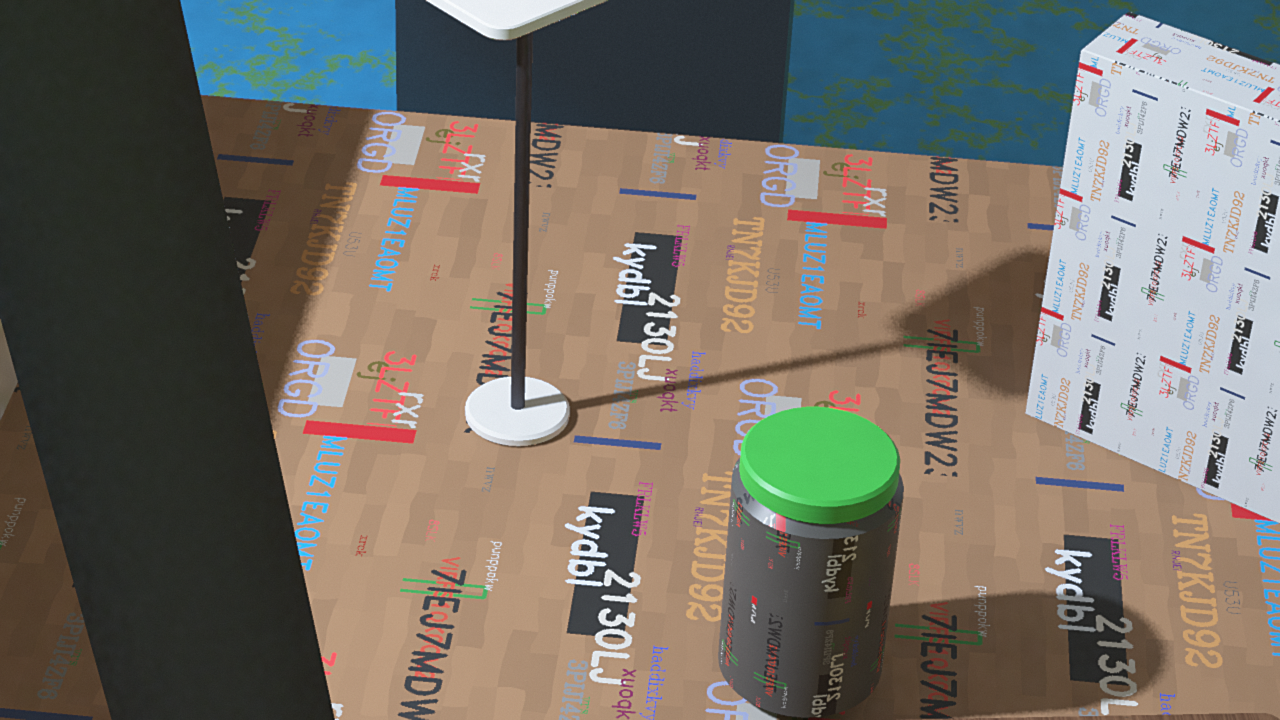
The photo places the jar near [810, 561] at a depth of 4.6 feet.
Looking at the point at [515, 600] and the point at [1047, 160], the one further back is the point at [1047, 160].
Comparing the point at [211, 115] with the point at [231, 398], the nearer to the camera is the point at [231, 398].
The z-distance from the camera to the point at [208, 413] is 3.0 feet.
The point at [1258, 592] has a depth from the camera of 5.2 feet.
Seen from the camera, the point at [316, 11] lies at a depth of 11.2 feet.
